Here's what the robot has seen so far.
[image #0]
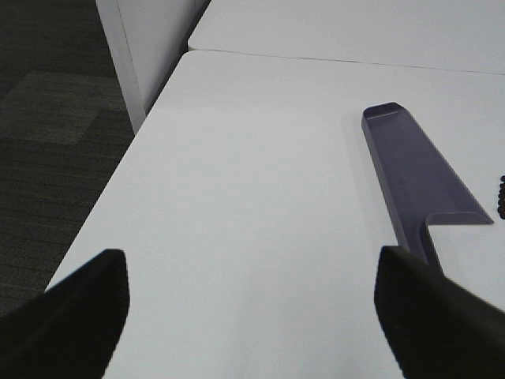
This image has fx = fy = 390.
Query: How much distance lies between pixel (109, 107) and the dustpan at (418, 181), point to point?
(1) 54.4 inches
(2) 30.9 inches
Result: 1
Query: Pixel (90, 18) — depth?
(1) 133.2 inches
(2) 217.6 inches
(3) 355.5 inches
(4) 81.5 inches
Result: 4
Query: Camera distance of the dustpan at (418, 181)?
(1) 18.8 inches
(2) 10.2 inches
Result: 1
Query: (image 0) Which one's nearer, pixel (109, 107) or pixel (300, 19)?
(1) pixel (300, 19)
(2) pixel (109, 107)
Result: 1
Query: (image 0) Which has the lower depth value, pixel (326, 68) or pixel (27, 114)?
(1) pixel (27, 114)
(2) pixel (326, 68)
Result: 2
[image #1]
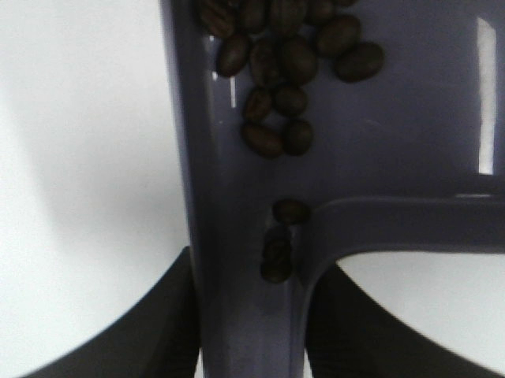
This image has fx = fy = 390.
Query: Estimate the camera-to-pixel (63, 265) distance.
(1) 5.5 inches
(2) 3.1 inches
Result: 1
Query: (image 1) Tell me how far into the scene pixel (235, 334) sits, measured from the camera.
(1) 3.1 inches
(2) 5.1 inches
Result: 2
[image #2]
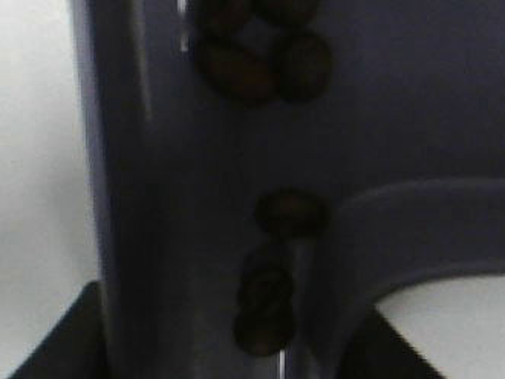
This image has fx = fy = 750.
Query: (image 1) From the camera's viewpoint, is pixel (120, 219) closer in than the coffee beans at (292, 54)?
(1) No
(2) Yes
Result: 1
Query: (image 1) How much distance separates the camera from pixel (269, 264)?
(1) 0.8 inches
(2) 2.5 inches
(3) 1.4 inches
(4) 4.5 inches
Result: 4
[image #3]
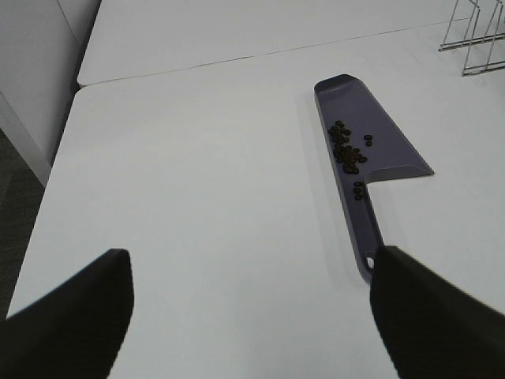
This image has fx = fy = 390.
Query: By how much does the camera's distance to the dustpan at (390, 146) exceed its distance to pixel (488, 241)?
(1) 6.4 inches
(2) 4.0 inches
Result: 2
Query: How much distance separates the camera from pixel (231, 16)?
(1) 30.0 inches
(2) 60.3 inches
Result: 1
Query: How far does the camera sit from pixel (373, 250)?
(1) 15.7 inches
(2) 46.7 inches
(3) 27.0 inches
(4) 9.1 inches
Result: 1
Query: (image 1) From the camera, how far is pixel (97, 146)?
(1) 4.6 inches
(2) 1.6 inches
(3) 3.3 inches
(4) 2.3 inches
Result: 1
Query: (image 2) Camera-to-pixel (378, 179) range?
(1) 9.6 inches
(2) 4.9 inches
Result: 2
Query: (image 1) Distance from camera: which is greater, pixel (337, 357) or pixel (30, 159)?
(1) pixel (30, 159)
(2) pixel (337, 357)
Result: 1
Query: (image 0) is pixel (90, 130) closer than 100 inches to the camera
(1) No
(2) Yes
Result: 2
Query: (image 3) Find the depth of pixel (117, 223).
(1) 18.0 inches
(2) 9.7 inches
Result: 1
